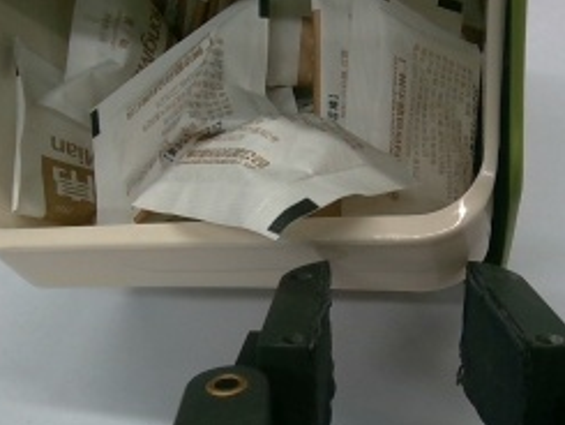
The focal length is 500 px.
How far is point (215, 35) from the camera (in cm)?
12.9
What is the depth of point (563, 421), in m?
0.073
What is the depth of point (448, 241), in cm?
9.1
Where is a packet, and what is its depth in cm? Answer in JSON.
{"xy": [247, 179], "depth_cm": 9.7}
